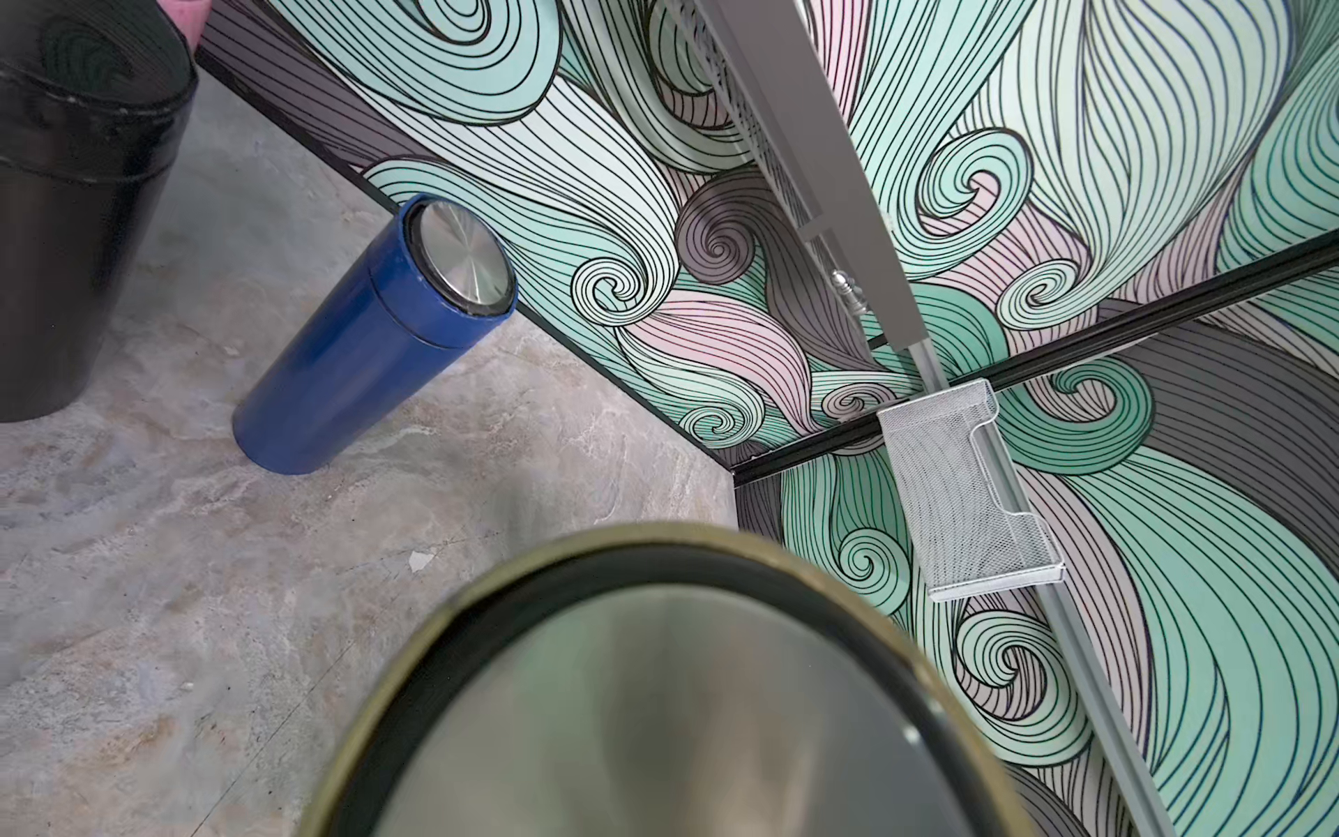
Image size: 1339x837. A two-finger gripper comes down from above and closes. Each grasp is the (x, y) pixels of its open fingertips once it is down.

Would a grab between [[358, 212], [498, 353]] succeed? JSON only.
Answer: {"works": true}

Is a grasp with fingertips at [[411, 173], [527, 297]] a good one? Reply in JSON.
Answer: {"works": false, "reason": "misses"}

